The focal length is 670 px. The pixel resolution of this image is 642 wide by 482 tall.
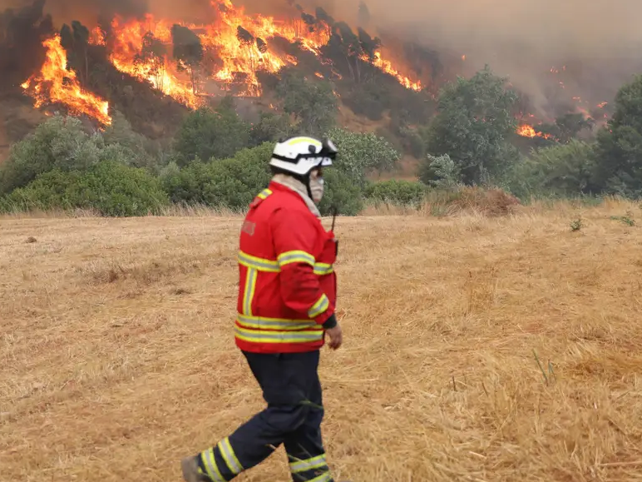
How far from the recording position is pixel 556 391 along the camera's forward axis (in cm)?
499

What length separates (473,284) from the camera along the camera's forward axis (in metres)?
9.13

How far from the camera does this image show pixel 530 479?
3783 millimetres

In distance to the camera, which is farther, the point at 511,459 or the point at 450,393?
the point at 450,393

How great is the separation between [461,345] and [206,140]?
53520 mm

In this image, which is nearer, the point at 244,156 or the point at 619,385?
the point at 619,385

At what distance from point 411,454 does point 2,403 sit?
13.3ft

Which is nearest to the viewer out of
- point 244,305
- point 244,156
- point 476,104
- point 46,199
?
point 244,305

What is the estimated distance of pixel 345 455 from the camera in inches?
188

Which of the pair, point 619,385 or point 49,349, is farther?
point 49,349

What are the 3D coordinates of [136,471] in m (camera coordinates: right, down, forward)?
(-1.28, 1.60, 4.91)

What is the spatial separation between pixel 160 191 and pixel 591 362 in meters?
21.2

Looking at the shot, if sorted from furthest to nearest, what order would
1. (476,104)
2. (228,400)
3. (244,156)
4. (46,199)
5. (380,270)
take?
(476,104) > (244,156) > (46,199) > (380,270) > (228,400)

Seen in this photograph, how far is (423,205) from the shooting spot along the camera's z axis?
20.6m

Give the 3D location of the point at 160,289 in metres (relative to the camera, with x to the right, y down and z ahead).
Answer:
(-2.47, 0.74, 10.69)

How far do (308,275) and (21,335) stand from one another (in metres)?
6.13

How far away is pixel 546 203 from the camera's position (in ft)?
67.1

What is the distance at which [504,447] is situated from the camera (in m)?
4.22

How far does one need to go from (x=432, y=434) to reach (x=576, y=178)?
47766mm

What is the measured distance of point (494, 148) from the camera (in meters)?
54.2

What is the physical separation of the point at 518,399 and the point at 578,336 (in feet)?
6.06

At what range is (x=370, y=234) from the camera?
49.8 ft

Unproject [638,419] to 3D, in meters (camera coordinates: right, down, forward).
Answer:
(2.12, 1.20, 4.43)
